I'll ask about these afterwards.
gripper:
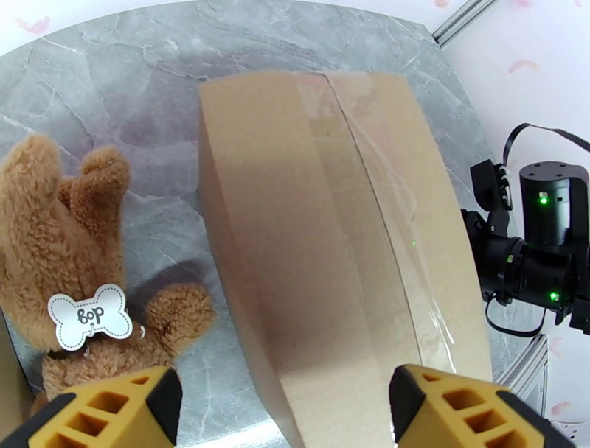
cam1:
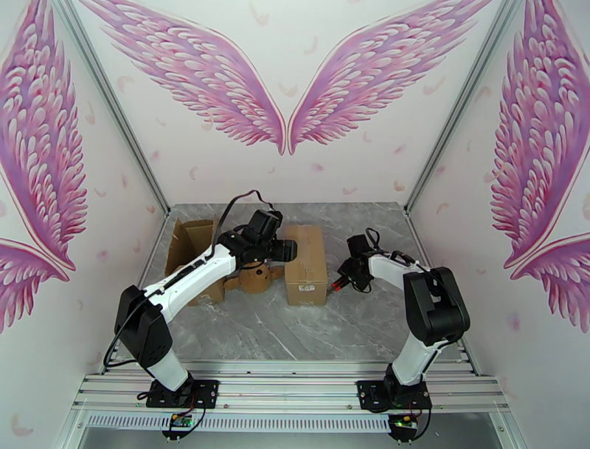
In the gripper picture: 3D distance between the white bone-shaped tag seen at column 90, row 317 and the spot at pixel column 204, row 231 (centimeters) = 14.8
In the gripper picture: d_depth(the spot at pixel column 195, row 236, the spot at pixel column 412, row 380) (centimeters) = 20.3
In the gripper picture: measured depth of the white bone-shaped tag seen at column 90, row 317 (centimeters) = 14.9
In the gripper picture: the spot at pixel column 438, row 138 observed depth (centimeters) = 42.8
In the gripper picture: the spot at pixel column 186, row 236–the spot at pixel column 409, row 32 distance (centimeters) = 56.2
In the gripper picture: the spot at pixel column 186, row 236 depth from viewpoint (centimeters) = 27.7
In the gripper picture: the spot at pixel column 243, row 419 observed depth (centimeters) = 25.7
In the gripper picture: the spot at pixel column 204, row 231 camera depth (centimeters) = 28.4
